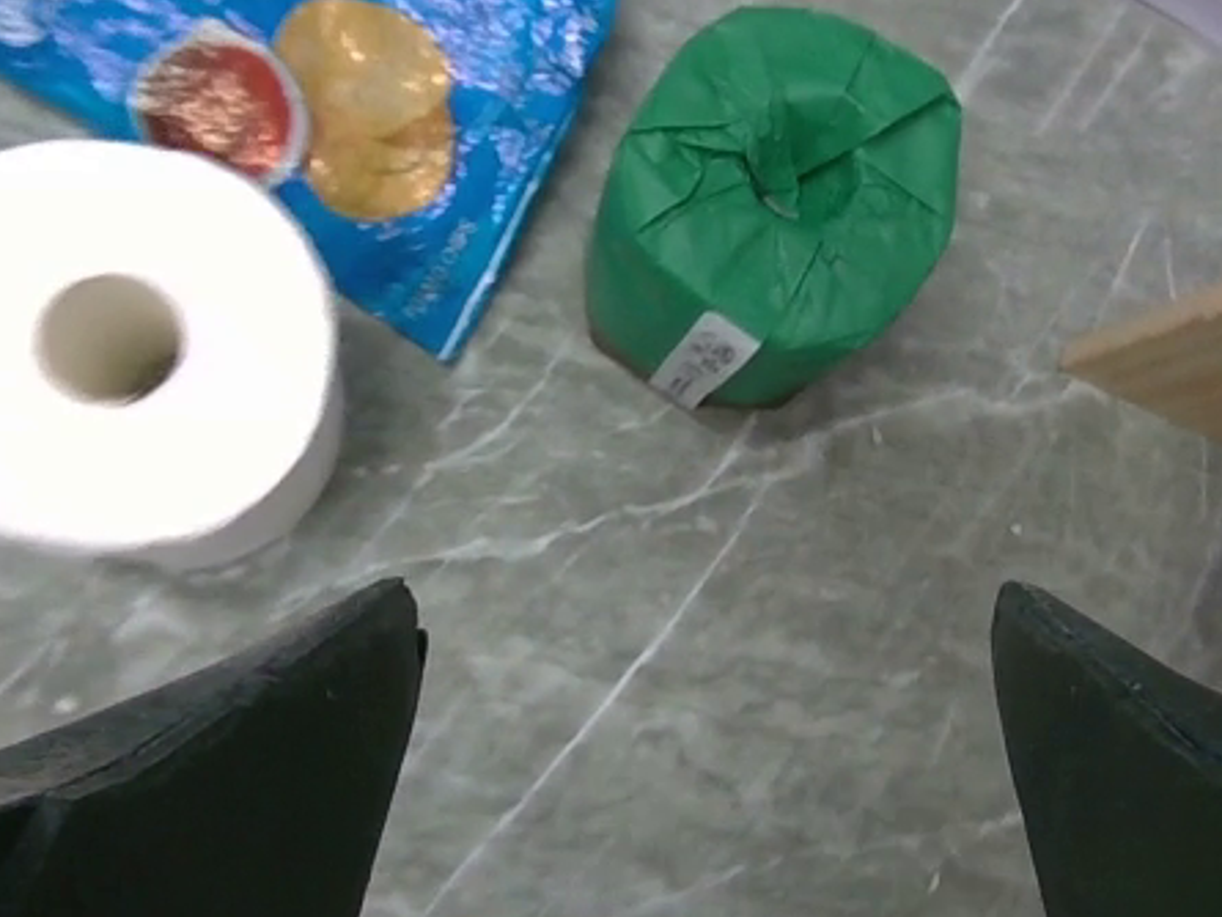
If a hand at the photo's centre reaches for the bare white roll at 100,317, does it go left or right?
left
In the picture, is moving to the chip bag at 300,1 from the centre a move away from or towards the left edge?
towards
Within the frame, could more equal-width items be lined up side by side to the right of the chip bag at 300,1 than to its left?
yes
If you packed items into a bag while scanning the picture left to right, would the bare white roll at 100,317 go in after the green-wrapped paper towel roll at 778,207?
no
